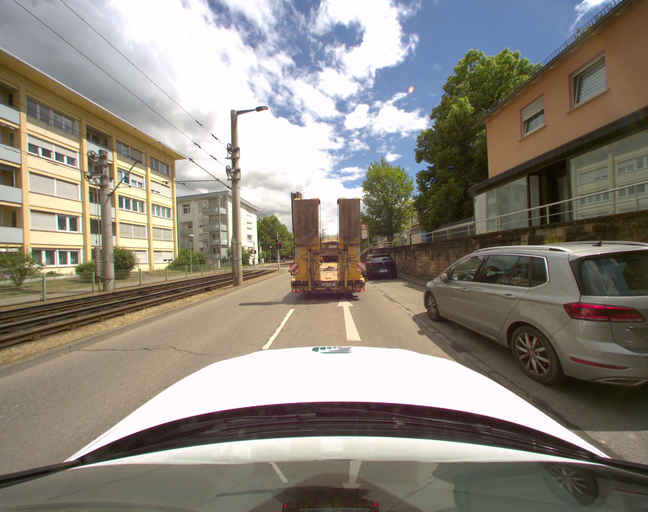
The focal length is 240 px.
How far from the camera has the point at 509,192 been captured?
1062cm

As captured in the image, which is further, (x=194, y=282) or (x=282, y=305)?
(x=194, y=282)

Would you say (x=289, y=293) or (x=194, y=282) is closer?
(x=289, y=293)

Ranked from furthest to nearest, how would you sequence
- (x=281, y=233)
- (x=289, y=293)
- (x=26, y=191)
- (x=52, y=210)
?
(x=281, y=233), (x=52, y=210), (x=26, y=191), (x=289, y=293)

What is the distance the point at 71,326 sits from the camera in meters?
6.16

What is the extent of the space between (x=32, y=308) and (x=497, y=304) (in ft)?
47.8

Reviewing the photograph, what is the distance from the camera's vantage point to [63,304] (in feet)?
33.1

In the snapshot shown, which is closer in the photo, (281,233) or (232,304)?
(232,304)

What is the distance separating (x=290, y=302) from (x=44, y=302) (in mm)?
11231

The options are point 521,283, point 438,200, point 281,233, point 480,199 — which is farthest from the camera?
point 281,233

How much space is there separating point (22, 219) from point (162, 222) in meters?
12.2

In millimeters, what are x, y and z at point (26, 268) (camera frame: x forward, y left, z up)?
(12956, 16115, -755)

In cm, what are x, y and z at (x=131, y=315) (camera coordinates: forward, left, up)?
(713, 580, -176)

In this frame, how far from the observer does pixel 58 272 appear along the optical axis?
719 inches

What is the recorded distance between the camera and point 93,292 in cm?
1283

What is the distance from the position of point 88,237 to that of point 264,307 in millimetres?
22465

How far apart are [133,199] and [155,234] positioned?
167 inches

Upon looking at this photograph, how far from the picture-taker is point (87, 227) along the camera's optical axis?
20207 mm

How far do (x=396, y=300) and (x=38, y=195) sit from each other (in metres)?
25.4

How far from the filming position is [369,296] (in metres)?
8.76

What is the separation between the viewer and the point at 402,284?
1177 centimetres

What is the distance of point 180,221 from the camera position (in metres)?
48.1

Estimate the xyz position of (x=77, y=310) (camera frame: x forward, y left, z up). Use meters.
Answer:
(8.81, 9.13, -2.00)
